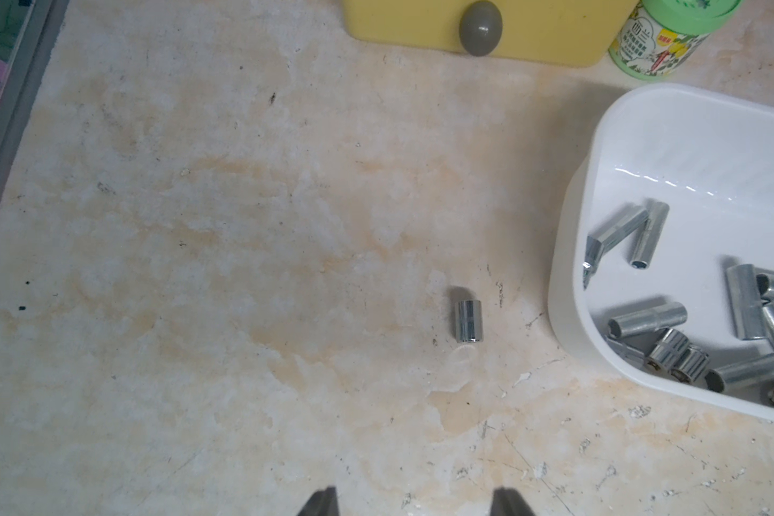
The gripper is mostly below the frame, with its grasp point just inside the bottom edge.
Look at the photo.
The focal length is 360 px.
<question>What about the short socket, within 20 centimeters of the jaw tips? (Y/N)</question>
<answer>Y</answer>
